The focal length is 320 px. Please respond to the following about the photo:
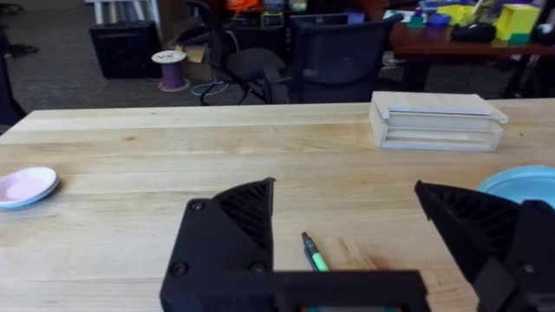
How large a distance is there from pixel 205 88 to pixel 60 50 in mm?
1884

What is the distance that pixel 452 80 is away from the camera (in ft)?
7.667

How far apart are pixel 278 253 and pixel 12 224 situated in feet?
1.098

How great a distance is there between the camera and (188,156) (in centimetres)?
48.8

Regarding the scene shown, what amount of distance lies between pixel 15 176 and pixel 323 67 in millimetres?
966

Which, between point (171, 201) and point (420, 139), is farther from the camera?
point (420, 139)

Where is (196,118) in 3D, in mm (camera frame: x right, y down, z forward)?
(-144, -75, 577)

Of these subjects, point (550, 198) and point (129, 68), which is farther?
point (129, 68)

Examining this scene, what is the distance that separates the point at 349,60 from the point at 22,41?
3936 mm

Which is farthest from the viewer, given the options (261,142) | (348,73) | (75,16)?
(75,16)

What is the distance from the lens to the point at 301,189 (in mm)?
423

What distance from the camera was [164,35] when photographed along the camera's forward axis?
294.4cm

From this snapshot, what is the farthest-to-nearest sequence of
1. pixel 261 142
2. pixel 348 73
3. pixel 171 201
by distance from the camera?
pixel 348 73
pixel 261 142
pixel 171 201

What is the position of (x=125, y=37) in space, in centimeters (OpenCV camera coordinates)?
(-122.4, -99.4, 258.1)

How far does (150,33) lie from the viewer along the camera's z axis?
2605 millimetres

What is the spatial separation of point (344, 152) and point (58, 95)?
8.729 feet

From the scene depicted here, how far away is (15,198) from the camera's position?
16.55 inches

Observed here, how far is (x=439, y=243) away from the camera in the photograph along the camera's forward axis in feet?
1.151

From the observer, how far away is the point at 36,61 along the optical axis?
2.982 meters

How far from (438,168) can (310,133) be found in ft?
0.647

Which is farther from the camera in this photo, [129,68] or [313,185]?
[129,68]

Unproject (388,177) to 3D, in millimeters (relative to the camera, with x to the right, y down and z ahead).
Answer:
(157, 25, 437)

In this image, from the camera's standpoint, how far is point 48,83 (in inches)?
101.96
